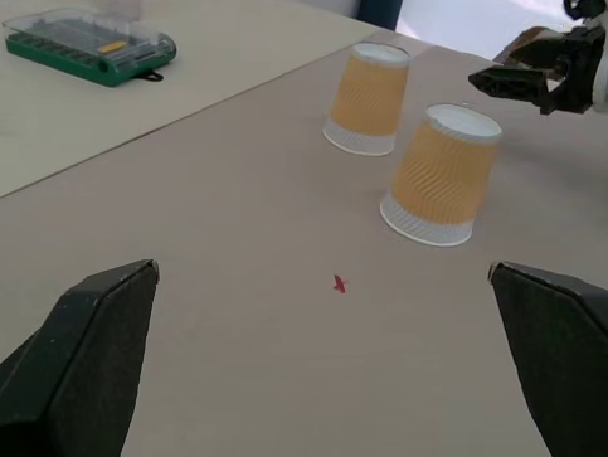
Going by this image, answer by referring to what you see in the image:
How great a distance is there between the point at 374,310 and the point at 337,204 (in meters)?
0.112

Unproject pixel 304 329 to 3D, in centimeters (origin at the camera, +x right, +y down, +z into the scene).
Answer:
(0.0, 5.5, 27.3)

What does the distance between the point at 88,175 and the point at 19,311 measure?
0.444ft

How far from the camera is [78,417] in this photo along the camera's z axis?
63 millimetres

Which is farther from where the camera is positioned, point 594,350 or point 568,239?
point 568,239

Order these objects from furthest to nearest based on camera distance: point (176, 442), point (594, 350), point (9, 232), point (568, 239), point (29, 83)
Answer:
point (29, 83)
point (568, 239)
point (9, 232)
point (176, 442)
point (594, 350)

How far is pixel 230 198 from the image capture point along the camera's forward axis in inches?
14.36

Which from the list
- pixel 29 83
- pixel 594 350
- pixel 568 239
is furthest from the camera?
pixel 29 83

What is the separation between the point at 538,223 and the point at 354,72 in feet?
0.648

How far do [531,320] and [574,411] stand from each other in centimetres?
1.7

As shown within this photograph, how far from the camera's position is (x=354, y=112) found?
448mm

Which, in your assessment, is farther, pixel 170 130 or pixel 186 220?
pixel 170 130

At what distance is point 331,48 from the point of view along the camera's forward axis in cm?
70.1

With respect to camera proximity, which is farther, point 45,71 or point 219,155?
point 45,71

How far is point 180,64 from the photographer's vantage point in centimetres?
55.8

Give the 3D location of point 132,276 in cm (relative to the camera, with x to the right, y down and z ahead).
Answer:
(-3.1, 0.9, 8.8)

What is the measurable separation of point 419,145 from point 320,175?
0.305ft

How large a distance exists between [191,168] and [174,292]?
0.139 metres

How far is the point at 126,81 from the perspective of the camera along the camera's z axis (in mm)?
500

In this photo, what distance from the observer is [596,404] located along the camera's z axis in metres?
0.071

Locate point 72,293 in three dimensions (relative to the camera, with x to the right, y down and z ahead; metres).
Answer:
(-0.036, 0.010, 0.075)

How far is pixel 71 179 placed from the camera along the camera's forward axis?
350 mm

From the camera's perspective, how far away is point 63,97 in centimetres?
44.8
